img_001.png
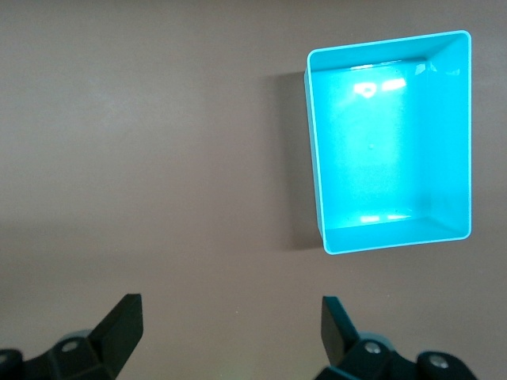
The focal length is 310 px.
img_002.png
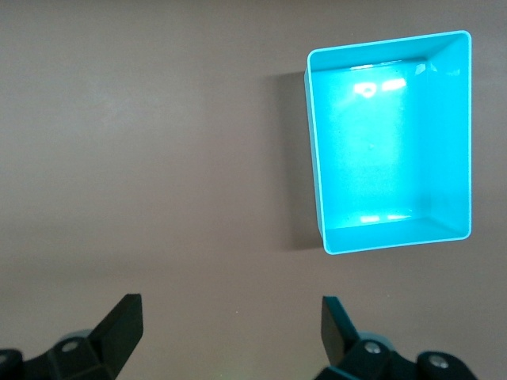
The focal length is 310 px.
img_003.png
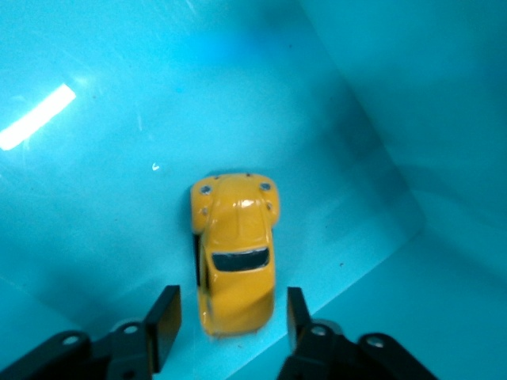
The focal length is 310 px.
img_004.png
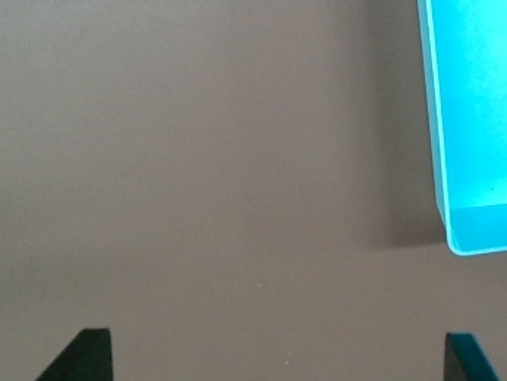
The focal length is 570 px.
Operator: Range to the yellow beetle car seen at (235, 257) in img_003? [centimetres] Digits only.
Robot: 15.5
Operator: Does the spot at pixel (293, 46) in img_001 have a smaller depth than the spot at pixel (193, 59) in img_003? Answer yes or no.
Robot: no
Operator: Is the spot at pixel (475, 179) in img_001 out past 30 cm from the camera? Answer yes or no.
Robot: yes
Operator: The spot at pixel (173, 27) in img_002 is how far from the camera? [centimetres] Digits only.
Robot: 54.3
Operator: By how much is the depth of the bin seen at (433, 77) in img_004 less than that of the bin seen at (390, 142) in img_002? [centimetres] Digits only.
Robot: 10.0
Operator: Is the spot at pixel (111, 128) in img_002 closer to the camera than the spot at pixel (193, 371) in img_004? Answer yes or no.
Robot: yes
